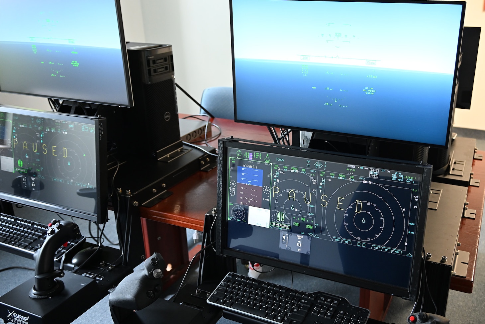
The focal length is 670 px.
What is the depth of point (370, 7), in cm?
159.1
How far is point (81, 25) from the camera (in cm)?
197.5
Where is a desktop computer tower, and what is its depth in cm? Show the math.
Pixel: (152, 101)
Opposite edges: (149, 44), (156, 159)
Apparent span = √((156 - 149)² + (159 - 44)²) = 115 px
Actual span ≈ 37.4 cm
Distance = focal length × actual span / apparent span = 670 × 37.4 / 115 = 217.9 cm
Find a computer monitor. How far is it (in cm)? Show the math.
Pixel: (323, 214)
Opposite edges: (219, 188), (422, 239)
Apparent span = √((422 - 219)² + (239 - 188)²) = 209 px
Actual span ≈ 51.2 cm
Distance = focal length × actual span / apparent span = 670 × 51.2 / 209 = 164.1 cm
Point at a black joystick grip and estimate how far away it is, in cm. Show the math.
Pixel: (47, 259)
Opposite edges: (38, 298), (63, 221)
Apparent span = √((63 - 38)² + (298 - 221)²) = 81 px
Actual span ≈ 21.1 cm
Distance = focal length × actual span / apparent span = 670 × 21.1 / 81 = 174.5 cm
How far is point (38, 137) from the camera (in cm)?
198.3
